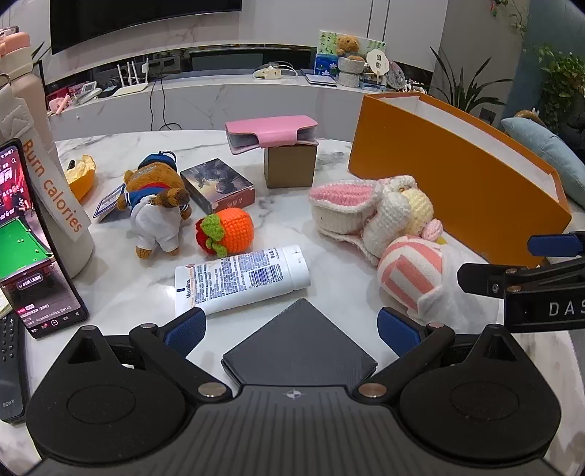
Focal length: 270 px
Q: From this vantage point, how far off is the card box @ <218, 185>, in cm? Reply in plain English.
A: In camera coordinates, the card box @ <218, 185> has a depth of 29.1 centimeters.
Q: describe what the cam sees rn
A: A black gripper reaches over a marble-look table scattered with plush toys, small boxes, a white and blue tube and a large orange-brown open box, with a TV and shelf behind.
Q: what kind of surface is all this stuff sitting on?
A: It's all on a white marble-look tabletop with grey veins.
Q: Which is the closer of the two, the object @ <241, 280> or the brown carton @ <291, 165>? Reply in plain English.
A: Between the object @ <241, 280> and the brown carton @ <291, 165>, the one closer to the camera is the object @ <241, 280>.
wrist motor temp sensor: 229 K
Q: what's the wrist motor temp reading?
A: 229 K
